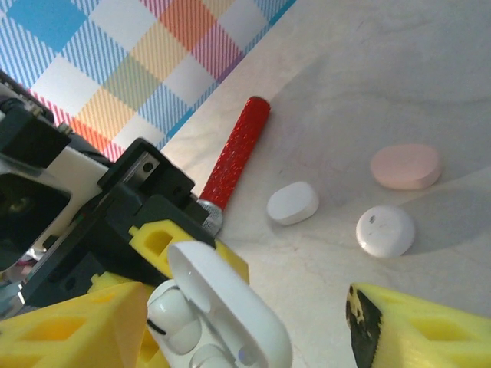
the on-screen vertical direction for getting the round white case at <385, 231> to the pink case at <406, 165> is up
To place the round white case at <385, 231> at the small white case at <291, 202>, the robot would have to move it horizontally to the left in the image.
With respect to the pink case at <406, 165>, the small white case at <291, 202> is positioned to the left in the frame.
